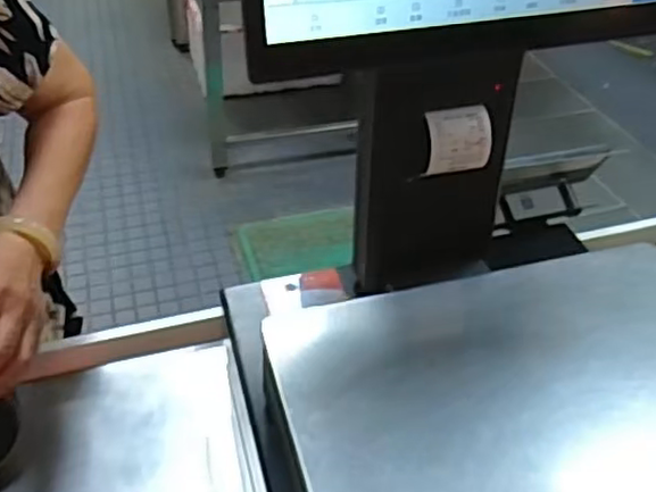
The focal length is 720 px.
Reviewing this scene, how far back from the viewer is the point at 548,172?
34.90 inches

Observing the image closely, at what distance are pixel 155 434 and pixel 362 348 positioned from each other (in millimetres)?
276

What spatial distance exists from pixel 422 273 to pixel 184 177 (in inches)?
79.20

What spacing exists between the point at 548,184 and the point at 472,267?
0.240 m

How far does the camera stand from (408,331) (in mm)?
604

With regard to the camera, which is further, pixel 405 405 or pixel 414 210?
pixel 414 210

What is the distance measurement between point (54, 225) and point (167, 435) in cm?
23.5

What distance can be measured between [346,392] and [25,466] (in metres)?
0.351

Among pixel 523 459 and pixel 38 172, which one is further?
pixel 38 172

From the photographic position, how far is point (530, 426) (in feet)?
1.752

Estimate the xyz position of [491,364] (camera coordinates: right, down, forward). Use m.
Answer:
(0.128, 0.090, 0.573)

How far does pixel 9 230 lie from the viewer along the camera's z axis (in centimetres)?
66.5

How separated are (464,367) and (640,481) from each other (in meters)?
0.141

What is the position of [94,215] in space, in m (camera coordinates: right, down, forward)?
(-0.785, -0.112, 2.454)

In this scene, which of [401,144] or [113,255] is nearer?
[401,144]

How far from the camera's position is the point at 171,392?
788 mm

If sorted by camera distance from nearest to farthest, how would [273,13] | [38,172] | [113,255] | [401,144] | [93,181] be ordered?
[273,13]
[401,144]
[38,172]
[113,255]
[93,181]

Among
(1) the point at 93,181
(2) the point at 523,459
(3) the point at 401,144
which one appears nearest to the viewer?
(2) the point at 523,459

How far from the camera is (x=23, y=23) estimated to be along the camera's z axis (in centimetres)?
67.8

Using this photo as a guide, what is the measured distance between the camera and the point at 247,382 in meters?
0.669

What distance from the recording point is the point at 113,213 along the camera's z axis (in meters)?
2.484

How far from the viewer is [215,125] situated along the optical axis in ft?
8.380

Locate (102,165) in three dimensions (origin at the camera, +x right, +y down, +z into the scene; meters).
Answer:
(-0.849, -0.313, 2.725)
